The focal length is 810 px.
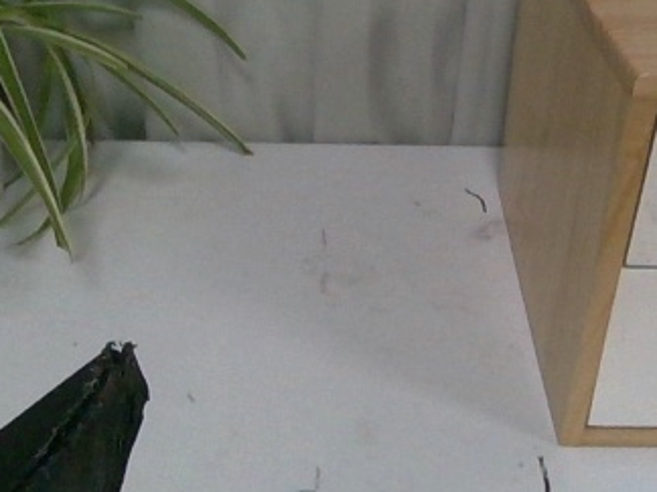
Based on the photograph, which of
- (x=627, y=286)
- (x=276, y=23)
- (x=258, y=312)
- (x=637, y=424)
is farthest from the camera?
(x=276, y=23)

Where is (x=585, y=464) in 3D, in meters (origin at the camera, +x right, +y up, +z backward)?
(0.133, -0.113, -0.419)

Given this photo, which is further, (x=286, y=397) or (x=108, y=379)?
(x=286, y=397)

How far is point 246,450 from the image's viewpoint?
17.04 inches

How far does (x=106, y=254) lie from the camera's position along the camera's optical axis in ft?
1.874

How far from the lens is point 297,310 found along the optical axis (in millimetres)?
525

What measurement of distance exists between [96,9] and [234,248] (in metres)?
0.213

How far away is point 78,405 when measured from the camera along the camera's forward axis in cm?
8.9

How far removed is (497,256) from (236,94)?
259mm

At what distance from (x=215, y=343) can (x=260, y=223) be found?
12.8cm

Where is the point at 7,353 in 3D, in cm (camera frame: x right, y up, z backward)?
(-18.8, -6.2, -49.3)

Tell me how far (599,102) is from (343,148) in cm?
36.5

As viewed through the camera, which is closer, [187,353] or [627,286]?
[627,286]

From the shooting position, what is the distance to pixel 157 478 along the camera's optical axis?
419 millimetres

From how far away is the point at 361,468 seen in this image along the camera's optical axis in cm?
42.1

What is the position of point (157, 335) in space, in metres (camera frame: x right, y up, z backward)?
(-0.104, -0.054, -0.507)

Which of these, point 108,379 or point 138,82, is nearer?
point 108,379

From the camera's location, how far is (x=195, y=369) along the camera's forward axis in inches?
19.01

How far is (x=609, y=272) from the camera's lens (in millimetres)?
353

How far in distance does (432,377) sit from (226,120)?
0.317 m

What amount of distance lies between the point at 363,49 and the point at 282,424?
1.061 ft

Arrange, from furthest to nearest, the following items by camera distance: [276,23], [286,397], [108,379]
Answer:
1. [276,23]
2. [286,397]
3. [108,379]

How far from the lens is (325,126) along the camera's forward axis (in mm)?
691
